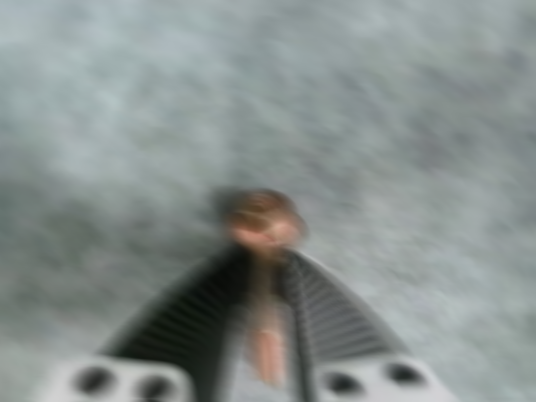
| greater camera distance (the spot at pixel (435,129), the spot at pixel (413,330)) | The spot at pixel (413,330). |
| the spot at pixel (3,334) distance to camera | 0.14 meters. |
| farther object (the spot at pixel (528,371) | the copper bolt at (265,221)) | The spot at pixel (528,371). |
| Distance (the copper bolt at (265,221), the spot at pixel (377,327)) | 0.04 meters. |
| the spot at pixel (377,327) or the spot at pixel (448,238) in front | The spot at pixel (377,327). |
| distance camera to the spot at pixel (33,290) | 0.13 meters. |
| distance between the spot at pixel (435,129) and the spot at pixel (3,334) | 0.16 meters. |
